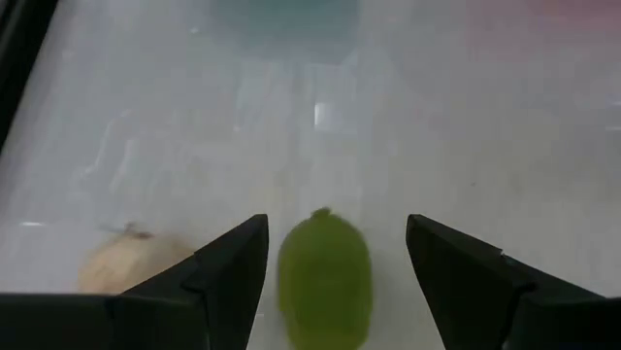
The planar move that aligns the end effector with the green lime at (325, 283) is 0.2 inches left and 1.5 inches down.
The planar move that aligns the end effector with the garlic bulb at (114, 269) is 3.3 inches left and 0.6 inches down.
The range from the camera to the garlic bulb at (114, 269) is 4.6 inches.
To be level with the green lime at (325, 283), the gripper must still advance 0.8 inches.
